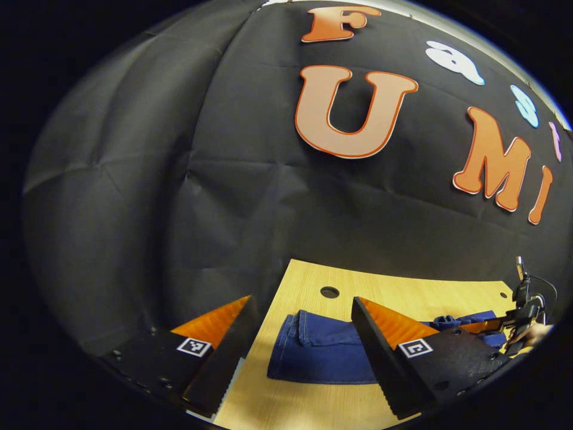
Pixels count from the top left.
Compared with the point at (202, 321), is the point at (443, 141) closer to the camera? no
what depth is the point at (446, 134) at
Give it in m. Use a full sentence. From the look of it, the point at (446, 134) is 0.259 meters from the camera.
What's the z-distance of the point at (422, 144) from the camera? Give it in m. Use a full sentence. Along the camera's viewing axis, the point at (422, 144) is 0.291 meters out.
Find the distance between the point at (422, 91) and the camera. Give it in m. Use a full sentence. From the look of it, the point at (422, 91) is 0.235 meters from the camera.
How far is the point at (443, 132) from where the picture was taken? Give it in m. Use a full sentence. Along the camera's viewing axis, the point at (443, 132) is 0.260 meters out.
